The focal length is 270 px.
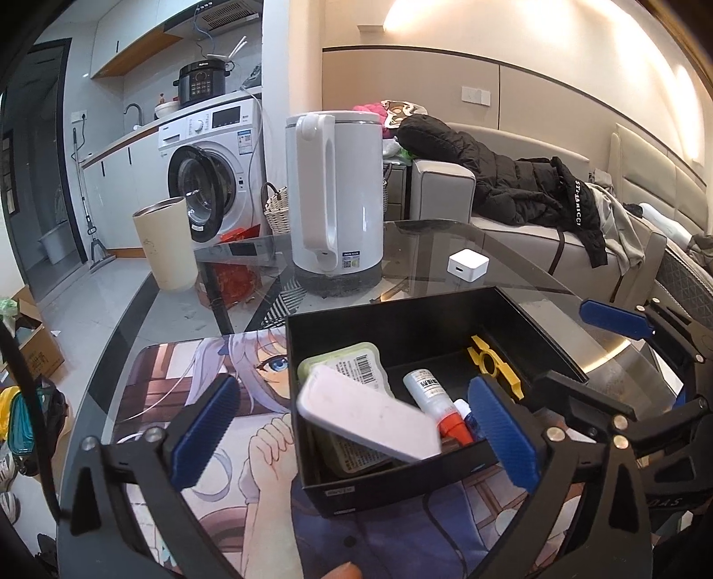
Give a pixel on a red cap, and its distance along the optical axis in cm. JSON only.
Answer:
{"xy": [454, 427], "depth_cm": 16.4}

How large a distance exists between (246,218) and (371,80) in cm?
103.7

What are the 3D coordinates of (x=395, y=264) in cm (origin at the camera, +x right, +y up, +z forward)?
(6.1, 4.8, 40.9)

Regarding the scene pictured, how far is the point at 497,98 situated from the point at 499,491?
175.0 cm

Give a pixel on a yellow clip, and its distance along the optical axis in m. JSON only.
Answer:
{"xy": [490, 363], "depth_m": 0.211}

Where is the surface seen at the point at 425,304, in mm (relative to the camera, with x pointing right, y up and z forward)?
(53, -6, 203)

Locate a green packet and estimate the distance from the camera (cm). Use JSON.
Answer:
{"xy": [352, 361], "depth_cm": 16.4}

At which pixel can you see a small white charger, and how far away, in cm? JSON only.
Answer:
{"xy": [467, 265], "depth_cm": 36.3}

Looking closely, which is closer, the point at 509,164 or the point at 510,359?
the point at 510,359

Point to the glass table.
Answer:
(424, 241)

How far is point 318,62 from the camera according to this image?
3.579 ft

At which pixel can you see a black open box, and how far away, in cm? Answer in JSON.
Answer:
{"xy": [401, 321], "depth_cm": 20.5}

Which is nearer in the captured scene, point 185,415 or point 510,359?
point 185,415

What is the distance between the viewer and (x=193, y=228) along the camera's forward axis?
44.07 inches

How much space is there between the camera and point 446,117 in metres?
1.235

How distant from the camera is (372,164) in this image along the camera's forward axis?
0.334m

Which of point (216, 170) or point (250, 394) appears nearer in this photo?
point (250, 394)

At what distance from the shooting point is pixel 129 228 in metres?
1.395

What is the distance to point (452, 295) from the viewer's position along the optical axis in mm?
205

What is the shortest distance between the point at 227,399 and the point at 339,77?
1.692 meters

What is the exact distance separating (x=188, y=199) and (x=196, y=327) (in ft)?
3.807

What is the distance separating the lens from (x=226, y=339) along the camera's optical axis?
0.264 metres

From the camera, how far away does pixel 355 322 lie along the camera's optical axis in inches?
7.70
